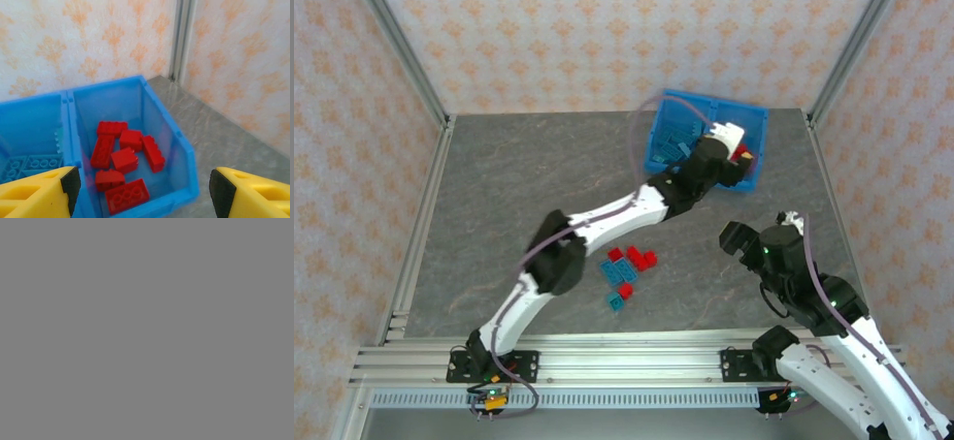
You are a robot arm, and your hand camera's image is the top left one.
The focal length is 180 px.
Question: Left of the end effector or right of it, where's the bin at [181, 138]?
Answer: Relative to the end effector, the bin at [181, 138] falls on the right.

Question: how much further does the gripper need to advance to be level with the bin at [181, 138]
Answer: The gripper's remaining advance to be level with the bin at [181, 138] is 14.0 cm.

